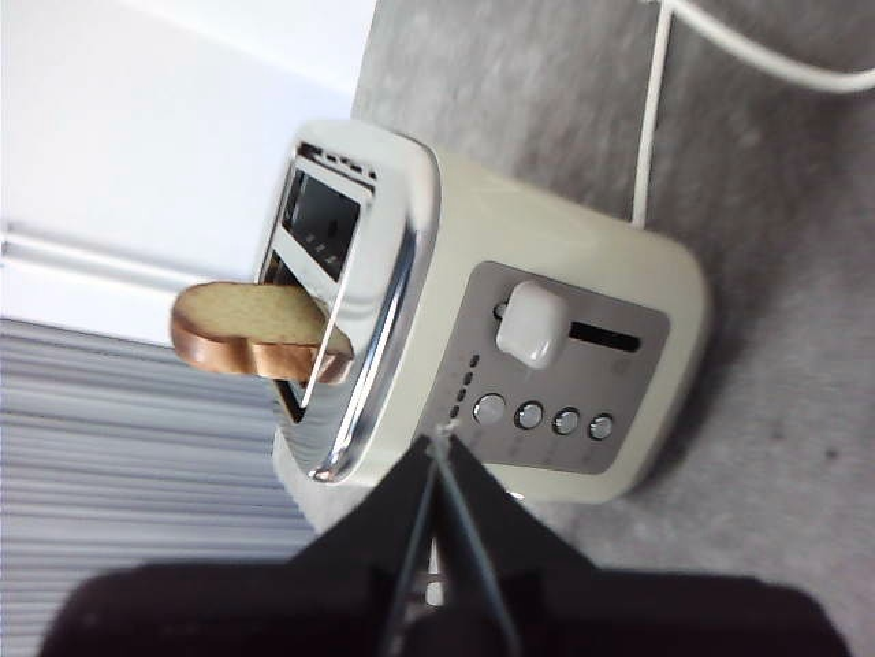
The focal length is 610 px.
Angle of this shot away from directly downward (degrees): 62°
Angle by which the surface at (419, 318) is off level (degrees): 83°
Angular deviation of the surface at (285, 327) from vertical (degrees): 14°
